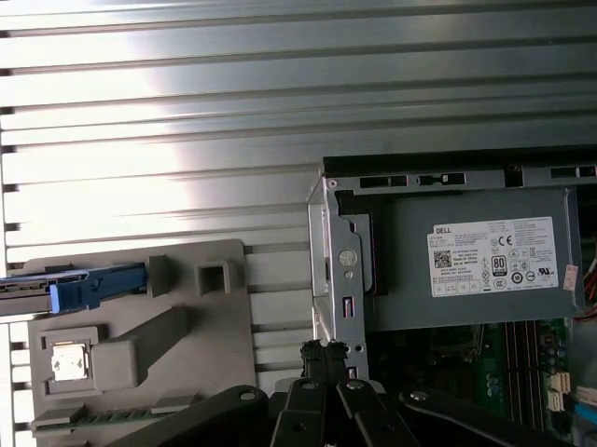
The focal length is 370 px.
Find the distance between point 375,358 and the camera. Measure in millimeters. Point 375,358 sits 349 millimeters from the camera.
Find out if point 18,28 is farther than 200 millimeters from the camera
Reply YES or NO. YES
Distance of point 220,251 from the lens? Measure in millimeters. The camera is separated from point 220,251 by 367 millimeters.
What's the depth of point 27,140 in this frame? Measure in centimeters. The camera sees point 27,140 at a depth of 37.1 centimeters.
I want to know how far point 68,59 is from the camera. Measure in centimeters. From the viewpoint of this photo, point 68,59 is 37.4 centimeters away.
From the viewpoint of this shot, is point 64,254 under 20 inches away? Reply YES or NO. YES
